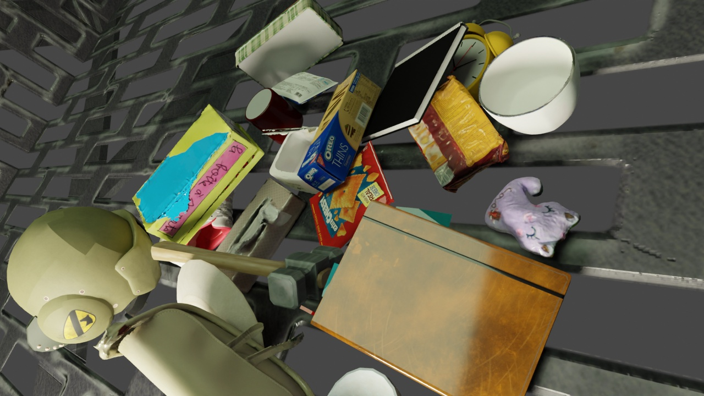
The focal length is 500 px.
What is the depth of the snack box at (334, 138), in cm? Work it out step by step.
Endpoints: (367, 77), (316, 190)
Real size ≈ 19.2 cm
Size in the image = √((367 − 316)² + (190 − 77)²) = 124 px
Depth = focal length × real size ÷ size in the image = 500 × 19.2 ÷ 124 = 77.4 cm
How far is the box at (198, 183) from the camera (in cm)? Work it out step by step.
Endpoints: (238, 125), (150, 233)
Real size ≈ 23.8 cm
Size in the image = √((238 − 150)² + (233 − 125)²) = 139 px
Depth = focal length × real size ÷ size in the image = 500 × 23.8 ÷ 139 = 85.6 cm
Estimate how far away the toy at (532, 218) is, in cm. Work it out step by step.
Endpoints: (500, 191), (562, 239)
Real size ≈ 8.6 cm
Size in the image = √((562 − 500)² + (239 − 191)²) = 78 px
Depth = focal length × real size ÷ size in the image = 500 × 8.6 ÷ 78 = 55.1 cm
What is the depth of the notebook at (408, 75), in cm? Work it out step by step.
Endpoints: (463, 22), (361, 142)
Real size ≈ 22.7 cm
Size in the image = √((463 − 361)² + (142 − 22)²) = 157 px
Depth = focal length × real size ÷ size in the image = 500 × 22.7 ÷ 157 = 72.3 cm
